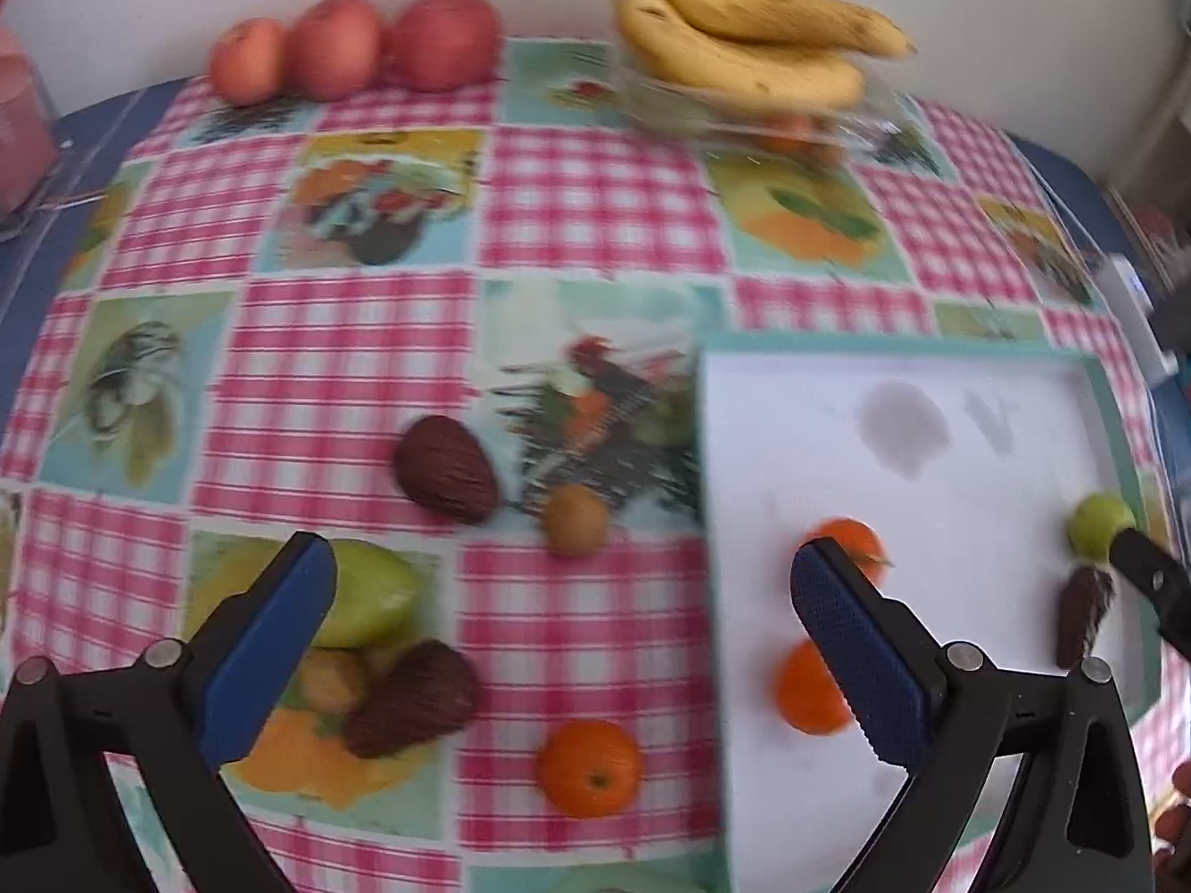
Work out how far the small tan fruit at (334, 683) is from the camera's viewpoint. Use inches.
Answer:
5.9 inches
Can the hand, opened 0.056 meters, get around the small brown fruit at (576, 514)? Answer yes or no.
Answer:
yes
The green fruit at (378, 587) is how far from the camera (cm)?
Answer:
15.9 centimeters
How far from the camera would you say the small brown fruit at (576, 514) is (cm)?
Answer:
18.3 centimeters
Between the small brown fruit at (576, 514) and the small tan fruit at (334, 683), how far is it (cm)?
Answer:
10.3 centimeters
